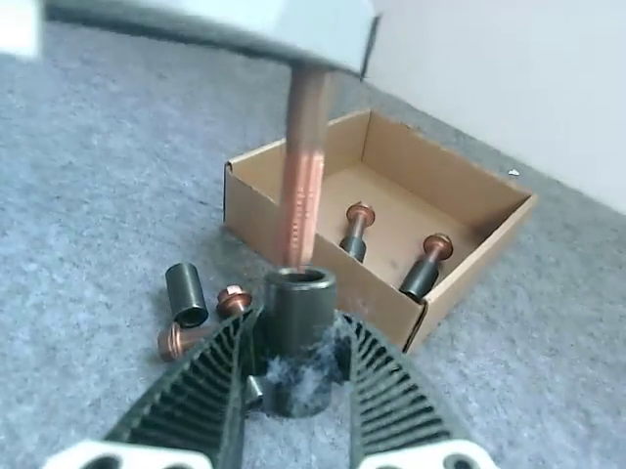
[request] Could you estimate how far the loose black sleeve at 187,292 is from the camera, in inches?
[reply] 9.2 inches.
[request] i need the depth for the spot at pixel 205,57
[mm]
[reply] I'd estimate 516 millimetres.
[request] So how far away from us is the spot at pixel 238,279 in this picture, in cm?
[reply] I'd estimate 26.7 centimetres.
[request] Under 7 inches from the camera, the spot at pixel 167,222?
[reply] no
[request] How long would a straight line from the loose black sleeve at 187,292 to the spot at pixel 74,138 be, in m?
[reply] Roughly 0.200 metres.
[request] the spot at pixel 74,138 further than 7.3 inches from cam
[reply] yes
